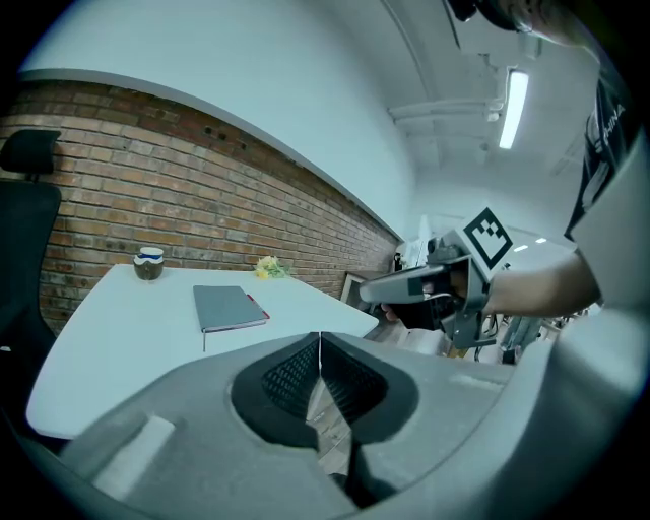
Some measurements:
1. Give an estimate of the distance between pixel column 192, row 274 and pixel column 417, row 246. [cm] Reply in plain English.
roughly 366.3 cm
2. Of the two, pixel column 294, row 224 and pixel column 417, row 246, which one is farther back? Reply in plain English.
It's pixel column 417, row 246.
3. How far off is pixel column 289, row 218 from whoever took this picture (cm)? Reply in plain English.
Close to 97.9 cm.
